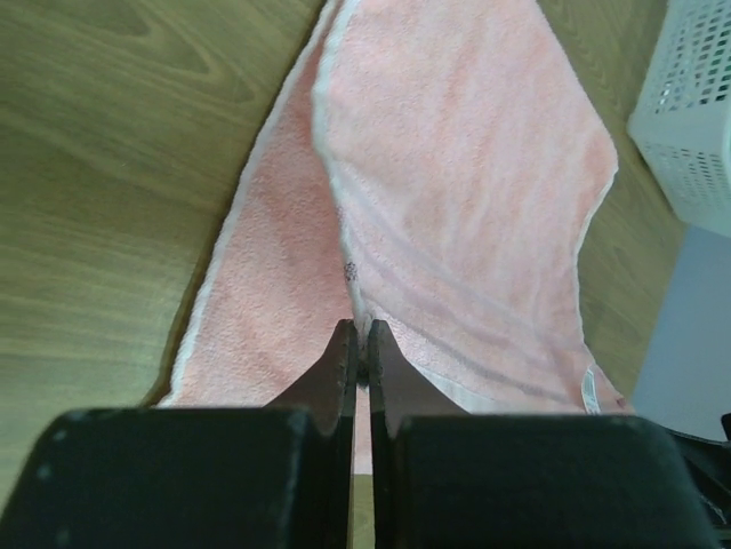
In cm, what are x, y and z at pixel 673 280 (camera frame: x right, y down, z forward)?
(52.9, 1.8, 74.4)

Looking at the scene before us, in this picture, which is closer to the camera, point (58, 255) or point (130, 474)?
point (130, 474)

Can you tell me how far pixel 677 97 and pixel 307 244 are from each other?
443mm

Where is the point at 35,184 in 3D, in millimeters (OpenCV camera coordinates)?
(-128, -33, 171)

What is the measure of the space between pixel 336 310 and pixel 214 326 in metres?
0.075

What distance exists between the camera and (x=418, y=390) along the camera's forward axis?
86 mm

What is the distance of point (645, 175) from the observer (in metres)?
0.561

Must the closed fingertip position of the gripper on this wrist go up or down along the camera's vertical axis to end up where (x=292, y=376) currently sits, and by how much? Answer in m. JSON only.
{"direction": "down", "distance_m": 0.044}

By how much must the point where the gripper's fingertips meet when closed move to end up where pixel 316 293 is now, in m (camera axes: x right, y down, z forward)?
(-0.026, -0.005, 0.110)

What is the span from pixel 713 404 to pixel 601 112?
514 mm

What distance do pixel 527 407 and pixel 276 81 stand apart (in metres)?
0.368

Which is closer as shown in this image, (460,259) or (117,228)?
(117,228)

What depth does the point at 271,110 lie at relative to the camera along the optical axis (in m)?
0.227

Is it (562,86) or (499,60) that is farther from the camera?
(562,86)

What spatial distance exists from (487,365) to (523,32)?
0.264 m

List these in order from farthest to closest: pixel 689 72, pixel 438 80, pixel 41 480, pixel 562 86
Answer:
pixel 689 72 → pixel 562 86 → pixel 438 80 → pixel 41 480

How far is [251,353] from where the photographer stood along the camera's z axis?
9.40 inches

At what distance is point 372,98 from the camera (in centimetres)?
25.8

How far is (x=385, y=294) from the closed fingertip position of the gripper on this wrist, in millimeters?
136

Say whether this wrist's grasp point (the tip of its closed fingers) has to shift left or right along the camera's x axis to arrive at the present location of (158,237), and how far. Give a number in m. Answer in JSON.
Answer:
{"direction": "left", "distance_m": 0.093}

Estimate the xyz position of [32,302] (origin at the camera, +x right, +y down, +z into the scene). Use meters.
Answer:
(-0.134, 0.013, 0.178)

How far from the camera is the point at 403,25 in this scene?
0.266m

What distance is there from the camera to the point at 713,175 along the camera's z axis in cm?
47.5

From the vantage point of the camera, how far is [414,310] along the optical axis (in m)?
0.305

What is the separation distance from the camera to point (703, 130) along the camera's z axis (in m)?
0.425

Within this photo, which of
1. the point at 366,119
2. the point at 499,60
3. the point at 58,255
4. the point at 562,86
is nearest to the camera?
the point at 58,255

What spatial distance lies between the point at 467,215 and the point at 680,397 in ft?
2.016
